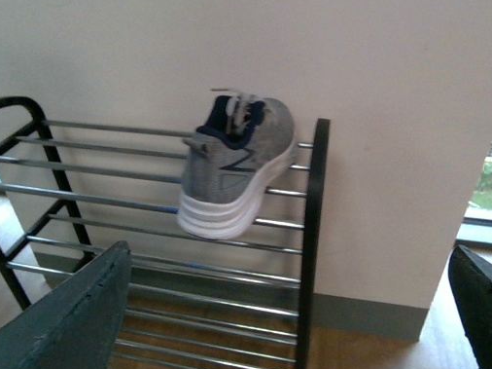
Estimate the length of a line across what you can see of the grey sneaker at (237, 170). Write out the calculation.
Real size ≈ 18.0 cm
Edges: (232, 237), (244, 94)
Size in the image = √((244 − 232)² + (237 − 94)²) = 144 px
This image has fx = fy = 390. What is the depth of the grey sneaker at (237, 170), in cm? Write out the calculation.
Depth = focal length × real size / size in the image = 390 × 18.0 / 144 = 48.8 cm
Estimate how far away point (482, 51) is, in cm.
49.3
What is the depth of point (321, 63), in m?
0.526
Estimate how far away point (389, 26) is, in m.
0.495
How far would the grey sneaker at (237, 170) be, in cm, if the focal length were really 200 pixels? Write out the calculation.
Depth = focal length × real size / size in the image = 200 × 18.0 / 144 = 25.0 cm
